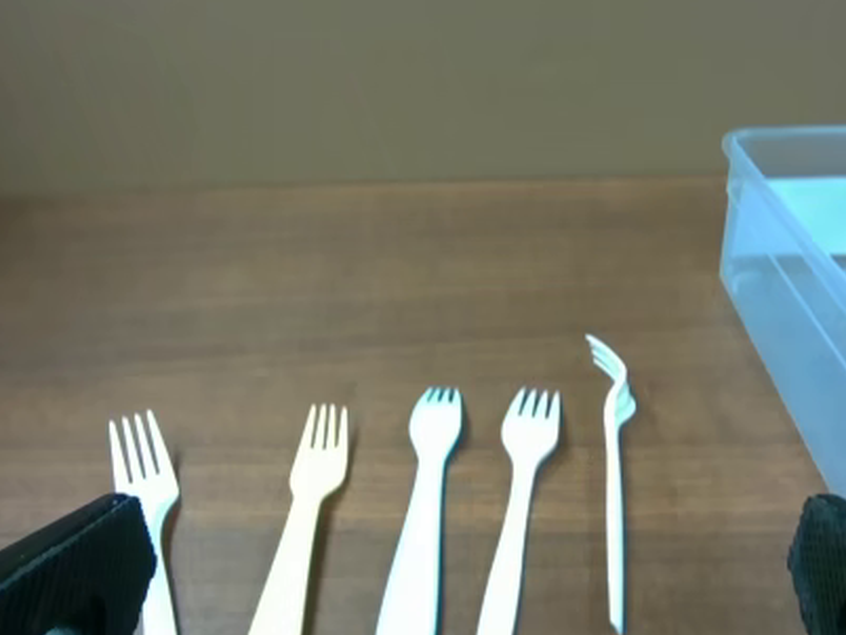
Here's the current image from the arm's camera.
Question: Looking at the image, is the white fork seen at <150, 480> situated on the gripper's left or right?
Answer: left

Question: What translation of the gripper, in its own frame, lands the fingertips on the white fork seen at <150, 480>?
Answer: 6.2 in left, 6.1 in down, 7.1 in forward

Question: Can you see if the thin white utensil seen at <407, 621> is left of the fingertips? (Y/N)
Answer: Y

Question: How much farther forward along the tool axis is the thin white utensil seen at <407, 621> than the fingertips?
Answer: ~4.2 in

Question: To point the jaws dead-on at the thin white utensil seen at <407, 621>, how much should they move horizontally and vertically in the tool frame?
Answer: 1.0 in left, 6.2 in down

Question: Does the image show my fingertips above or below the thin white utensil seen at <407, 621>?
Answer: above

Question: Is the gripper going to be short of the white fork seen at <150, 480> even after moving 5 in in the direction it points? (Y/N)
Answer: Y

